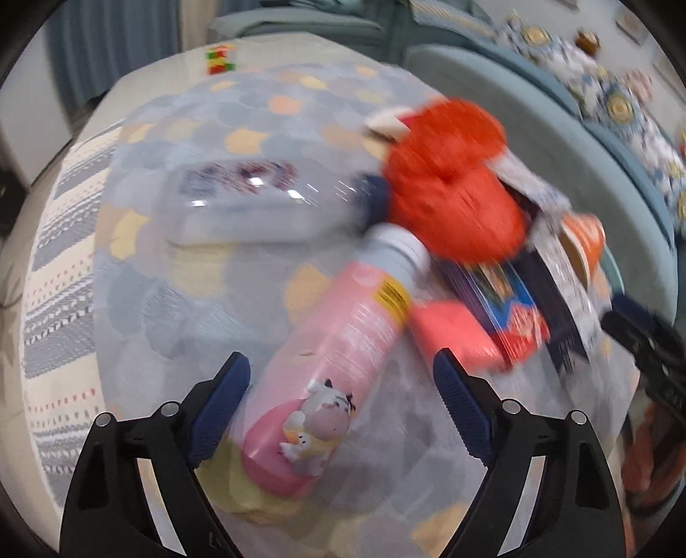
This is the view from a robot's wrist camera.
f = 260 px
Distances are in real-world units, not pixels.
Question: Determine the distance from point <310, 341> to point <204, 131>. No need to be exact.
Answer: Roughly 0.29m

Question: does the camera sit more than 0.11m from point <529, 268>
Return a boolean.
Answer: True

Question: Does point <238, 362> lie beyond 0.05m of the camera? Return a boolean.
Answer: True

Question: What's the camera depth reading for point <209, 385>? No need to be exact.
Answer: Roughly 0.08m

